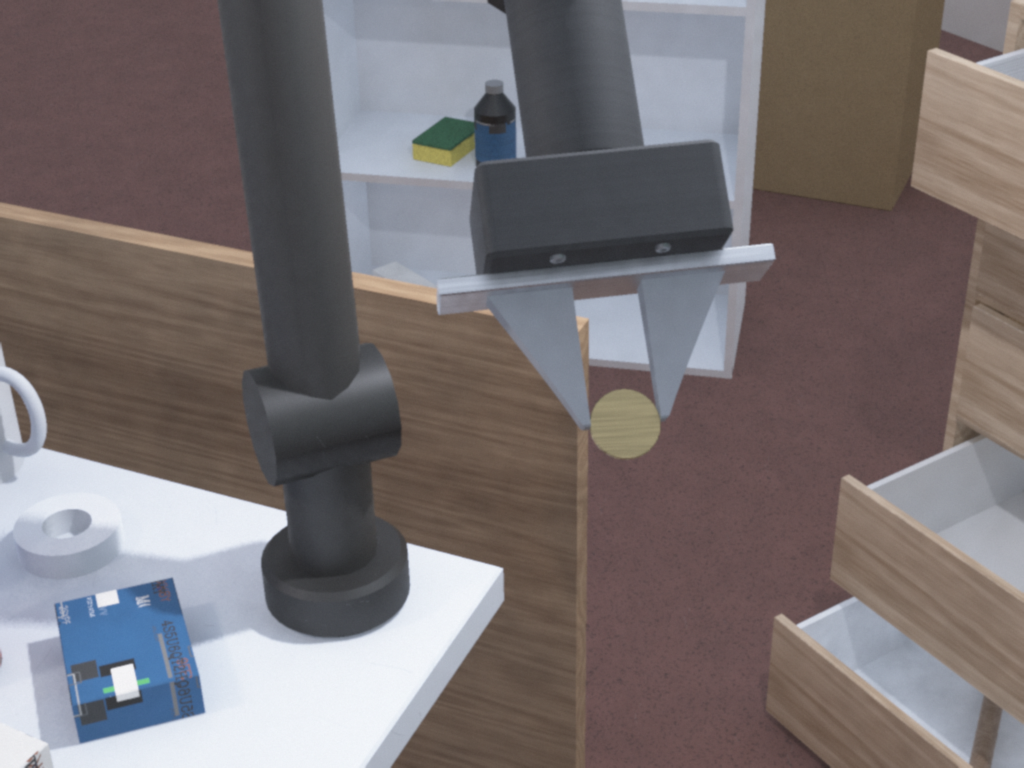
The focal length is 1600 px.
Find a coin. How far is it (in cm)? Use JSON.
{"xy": [625, 424], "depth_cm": 51.6}
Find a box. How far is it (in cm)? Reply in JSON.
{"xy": [128, 660], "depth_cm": 90.9}
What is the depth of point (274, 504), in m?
1.235
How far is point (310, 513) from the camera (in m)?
0.939
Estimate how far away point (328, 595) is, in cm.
94.9
